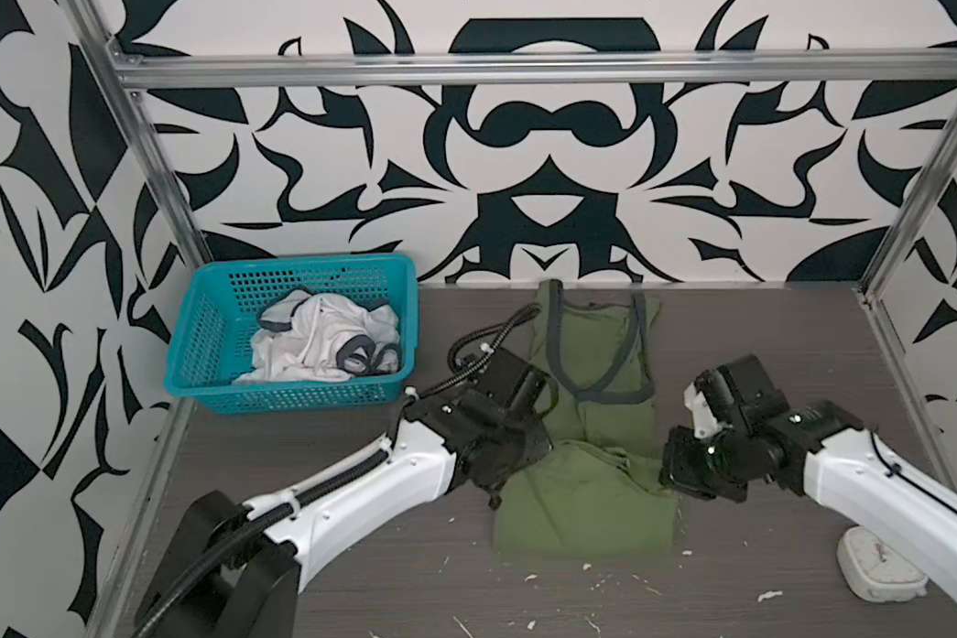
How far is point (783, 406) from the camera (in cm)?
67.8
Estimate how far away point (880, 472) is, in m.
0.548
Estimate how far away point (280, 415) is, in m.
1.052
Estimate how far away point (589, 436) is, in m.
1.020
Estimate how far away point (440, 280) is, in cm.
127.8
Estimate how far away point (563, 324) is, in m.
1.176
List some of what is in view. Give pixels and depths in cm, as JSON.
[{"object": "white grey tank top", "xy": [300, 336], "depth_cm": 103.3}, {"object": "teal plastic basket", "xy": [215, 315], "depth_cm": 112.7}]
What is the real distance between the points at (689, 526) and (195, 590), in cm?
66.1
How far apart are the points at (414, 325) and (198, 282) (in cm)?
36.8
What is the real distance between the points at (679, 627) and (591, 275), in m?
0.630
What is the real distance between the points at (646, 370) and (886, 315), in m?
0.497
